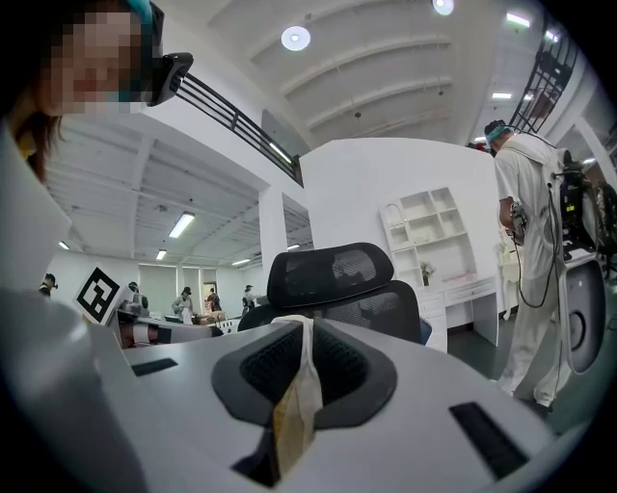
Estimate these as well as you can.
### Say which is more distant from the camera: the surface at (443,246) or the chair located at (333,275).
The surface at (443,246) is the farther one.

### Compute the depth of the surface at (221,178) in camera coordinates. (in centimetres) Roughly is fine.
About 171 centimetres from the camera.

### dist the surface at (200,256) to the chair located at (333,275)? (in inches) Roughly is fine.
Just about 194 inches.

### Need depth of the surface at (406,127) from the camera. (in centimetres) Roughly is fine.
I'd say 347 centimetres.

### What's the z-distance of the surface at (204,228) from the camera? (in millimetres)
Its depth is about 2852 millimetres.

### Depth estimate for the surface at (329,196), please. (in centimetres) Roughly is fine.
The surface at (329,196) sits about 237 centimetres away.

